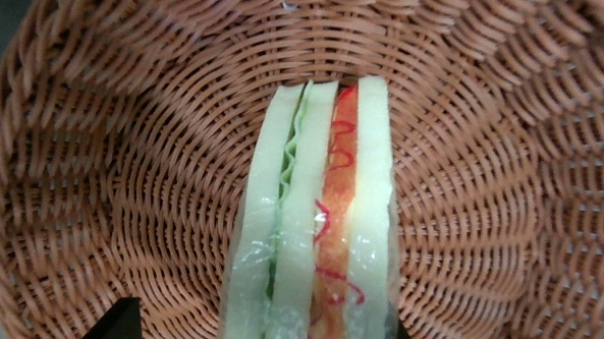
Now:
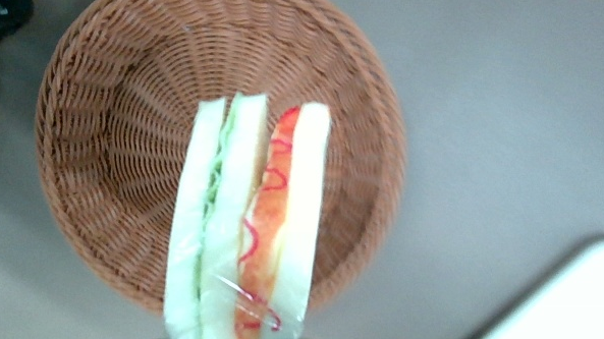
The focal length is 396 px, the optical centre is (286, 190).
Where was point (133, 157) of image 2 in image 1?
[155, 219]
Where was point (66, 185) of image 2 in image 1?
[28, 266]
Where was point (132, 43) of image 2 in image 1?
[184, 20]
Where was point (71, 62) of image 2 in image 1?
[60, 43]
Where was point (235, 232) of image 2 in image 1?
moved
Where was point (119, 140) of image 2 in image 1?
[134, 188]
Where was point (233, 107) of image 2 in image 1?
moved
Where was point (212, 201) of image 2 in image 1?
moved
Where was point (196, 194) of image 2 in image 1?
moved
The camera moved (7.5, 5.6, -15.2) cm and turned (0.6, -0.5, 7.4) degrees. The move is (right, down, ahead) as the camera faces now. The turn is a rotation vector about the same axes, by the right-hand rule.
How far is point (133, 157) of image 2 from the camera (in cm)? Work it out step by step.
In image 1: (155, 219)
Lens distortion: small
With the camera's turn undone = (155, 219) rotated by (-0.6, 0.5, -7.4) degrees = (164, 239)
Shift in y = 239 - 157 = 82 px
Pixels from centre = 239 - 190 = 49 px
Depth = (focal length × move down - pixels from centre × move ahead) / shift = (396 × 5.6 - 49 × (-15.2)) / 82 = (2217.6 - (-744.8)) / 82 = 2962.4 / 82 = 36.1 cm
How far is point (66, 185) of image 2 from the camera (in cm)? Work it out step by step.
In image 1: (28, 266)
Lens distortion: small
With the camera's turn undone = (28, 266) rotated by (-0.6, 0.5, -7.4) degrees = (44, 302)
Shift in y = 302 - 185 = 117 px
Pixels from centre = 302 - 190 = 112 px
Depth = (focal length × move down - pixels from centre × move ahead) / shift = (396 × 5.6 - 112 × (-15.2)) / 117 = (2217.6 - (-1702.4)) / 117 = 3920 / 117 = 33.5 cm
